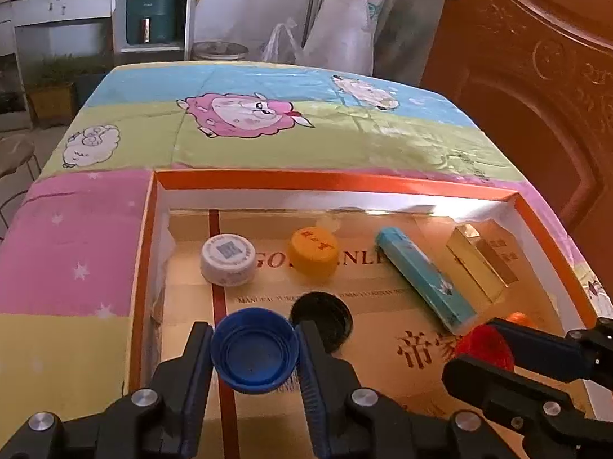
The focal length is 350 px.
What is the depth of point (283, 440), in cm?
12.7
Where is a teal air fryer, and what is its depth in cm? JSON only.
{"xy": [151, 8], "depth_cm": 121.5}
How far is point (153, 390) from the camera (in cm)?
8.4
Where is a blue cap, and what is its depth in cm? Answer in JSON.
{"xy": [254, 347], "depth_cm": 11.7}
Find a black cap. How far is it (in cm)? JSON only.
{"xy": [320, 307], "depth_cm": 16.2}
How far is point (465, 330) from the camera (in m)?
0.171
